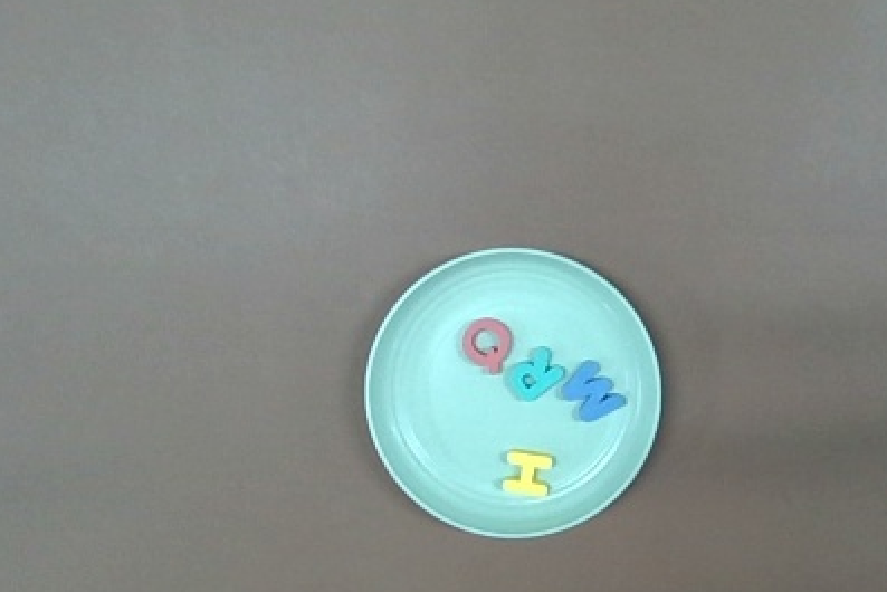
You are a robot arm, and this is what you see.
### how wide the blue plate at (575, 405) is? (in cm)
It's about 19.9 cm across.

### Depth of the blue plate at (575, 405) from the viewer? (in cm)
The depth is 60.8 cm.

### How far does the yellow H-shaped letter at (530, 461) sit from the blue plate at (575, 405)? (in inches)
2.0 in or so.

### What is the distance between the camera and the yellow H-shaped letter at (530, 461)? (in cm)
About 61.0 cm.

